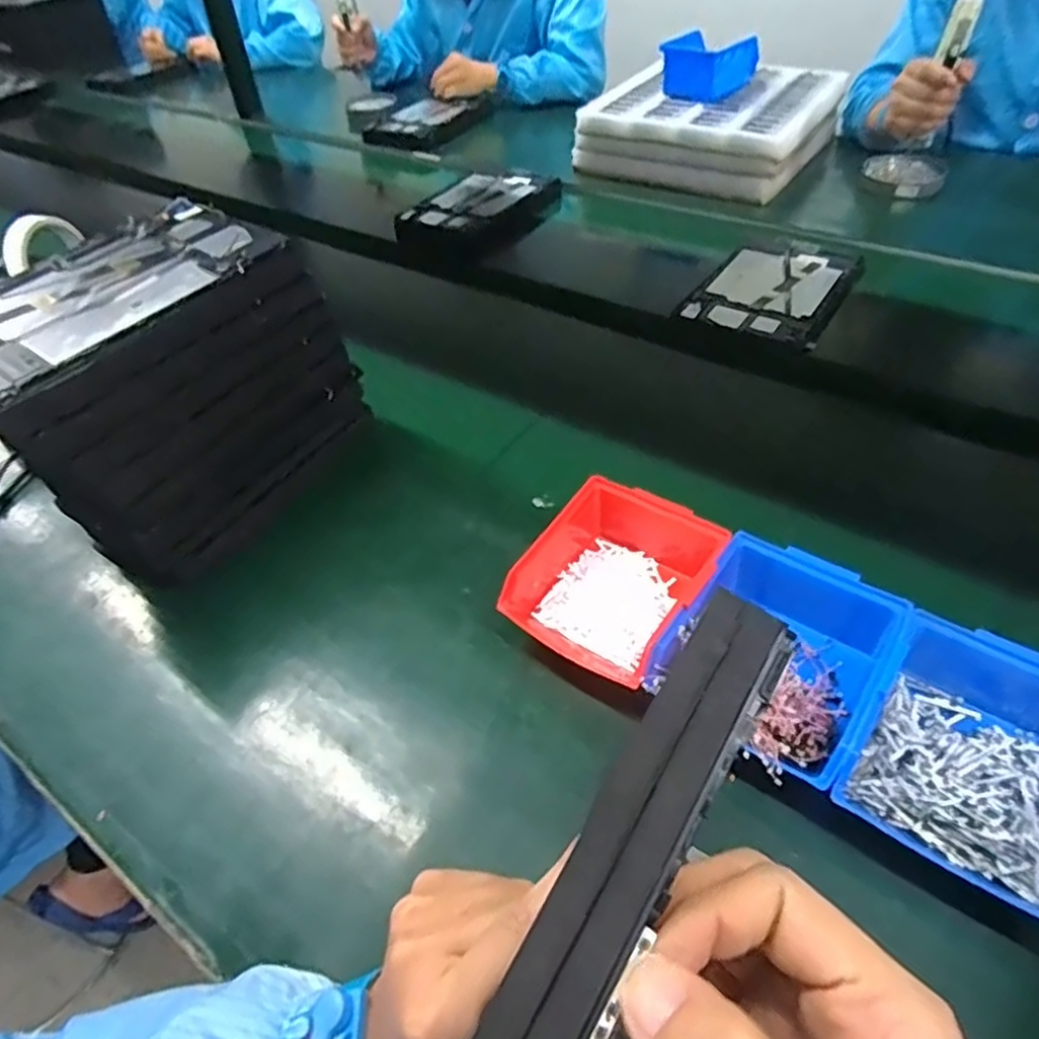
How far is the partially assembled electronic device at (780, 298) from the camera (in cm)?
84.2
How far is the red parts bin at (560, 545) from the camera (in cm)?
50.7
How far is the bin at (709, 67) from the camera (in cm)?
109.9
